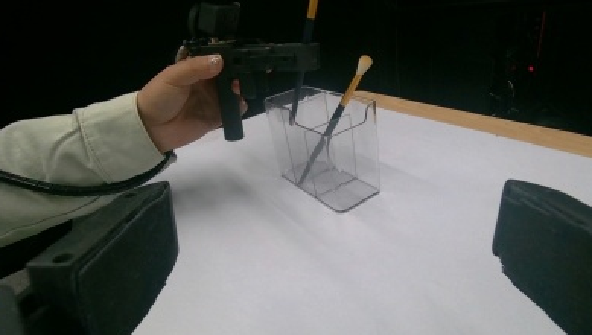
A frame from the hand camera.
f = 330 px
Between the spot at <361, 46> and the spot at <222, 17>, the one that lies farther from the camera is the spot at <361, 46>.
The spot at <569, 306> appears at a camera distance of 6.1cm.
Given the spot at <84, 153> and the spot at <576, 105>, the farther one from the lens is the spot at <576, 105>.
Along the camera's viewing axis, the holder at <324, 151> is 30.9cm out.
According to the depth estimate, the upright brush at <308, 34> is 31.4cm from the camera.
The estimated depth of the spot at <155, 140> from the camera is 38.1cm.
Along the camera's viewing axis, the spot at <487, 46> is 141.5cm out.
